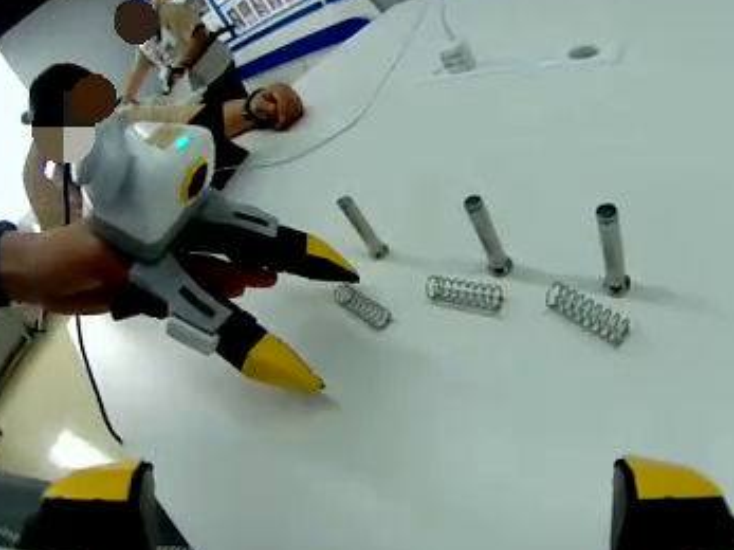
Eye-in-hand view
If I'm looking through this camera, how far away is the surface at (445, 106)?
47.8 cm

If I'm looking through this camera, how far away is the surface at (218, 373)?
35.1 cm

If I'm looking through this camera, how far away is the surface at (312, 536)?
21.2 cm

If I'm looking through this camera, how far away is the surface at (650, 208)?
24.3 cm

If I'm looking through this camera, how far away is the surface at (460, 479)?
19.8 cm

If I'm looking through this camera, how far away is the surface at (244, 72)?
362.4 cm

